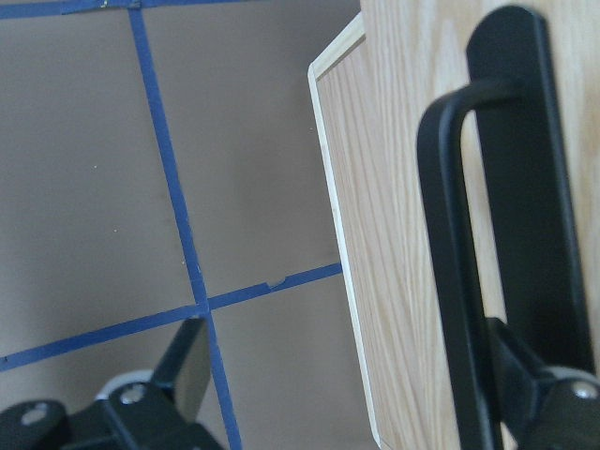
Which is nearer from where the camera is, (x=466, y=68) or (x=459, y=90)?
(x=459, y=90)

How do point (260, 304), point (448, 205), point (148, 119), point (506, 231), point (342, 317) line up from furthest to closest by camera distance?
1. point (342, 317)
2. point (260, 304)
3. point (148, 119)
4. point (506, 231)
5. point (448, 205)

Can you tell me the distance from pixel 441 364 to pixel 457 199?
14.8cm

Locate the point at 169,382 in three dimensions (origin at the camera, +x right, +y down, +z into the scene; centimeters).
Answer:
(-3.4, 3.9, 10.8)

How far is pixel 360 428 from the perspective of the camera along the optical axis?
0.389 m

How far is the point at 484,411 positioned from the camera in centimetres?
12.7

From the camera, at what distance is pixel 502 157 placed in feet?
0.498

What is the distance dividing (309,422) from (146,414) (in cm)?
31.2

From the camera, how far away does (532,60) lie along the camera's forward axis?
0.451 ft

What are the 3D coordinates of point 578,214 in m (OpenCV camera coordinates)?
(0.084, -0.003, 0.135)

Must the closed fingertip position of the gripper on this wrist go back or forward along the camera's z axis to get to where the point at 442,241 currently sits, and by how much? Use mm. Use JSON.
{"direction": "back", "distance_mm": 29}

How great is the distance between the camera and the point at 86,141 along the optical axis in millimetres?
317

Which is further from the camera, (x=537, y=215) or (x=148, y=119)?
(x=148, y=119)

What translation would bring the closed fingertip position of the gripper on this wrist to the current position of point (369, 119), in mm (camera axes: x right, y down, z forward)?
(28, -105, 122)

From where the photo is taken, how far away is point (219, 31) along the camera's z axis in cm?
34.4

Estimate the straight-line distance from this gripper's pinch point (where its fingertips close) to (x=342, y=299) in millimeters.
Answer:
225

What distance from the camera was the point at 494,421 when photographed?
0.126 m

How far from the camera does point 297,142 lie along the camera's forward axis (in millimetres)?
366

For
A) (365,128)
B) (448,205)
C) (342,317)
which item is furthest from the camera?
(342,317)

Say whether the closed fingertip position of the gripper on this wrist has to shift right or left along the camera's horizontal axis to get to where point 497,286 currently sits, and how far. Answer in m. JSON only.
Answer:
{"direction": "right", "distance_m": 0.060}

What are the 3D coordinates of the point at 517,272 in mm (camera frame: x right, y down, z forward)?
(74, 17, 153)

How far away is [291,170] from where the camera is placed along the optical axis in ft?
1.197

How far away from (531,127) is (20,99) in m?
0.322

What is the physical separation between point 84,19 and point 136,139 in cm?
9.1

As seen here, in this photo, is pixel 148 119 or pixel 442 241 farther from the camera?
pixel 148 119

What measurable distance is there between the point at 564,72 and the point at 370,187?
17.1 cm

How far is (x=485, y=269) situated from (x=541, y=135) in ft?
0.181
